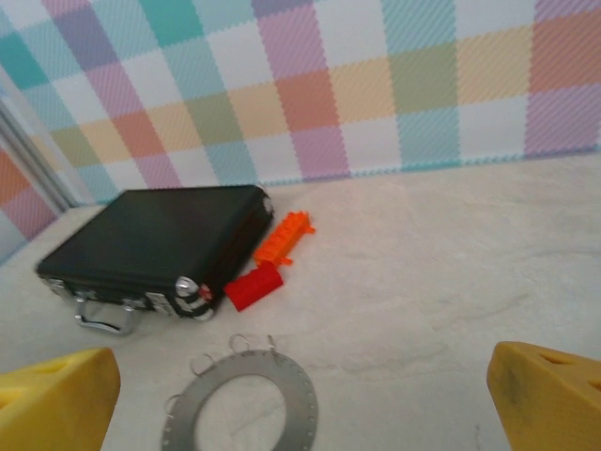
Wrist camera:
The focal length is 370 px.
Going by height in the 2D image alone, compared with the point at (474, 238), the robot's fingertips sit lower.
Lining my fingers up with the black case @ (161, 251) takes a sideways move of 0.17 metres left.
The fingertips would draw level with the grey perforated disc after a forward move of 0.19 metres.
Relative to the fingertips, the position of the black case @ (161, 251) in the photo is higher.
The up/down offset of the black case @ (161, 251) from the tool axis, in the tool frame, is 0.16 metres down.
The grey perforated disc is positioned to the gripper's left.
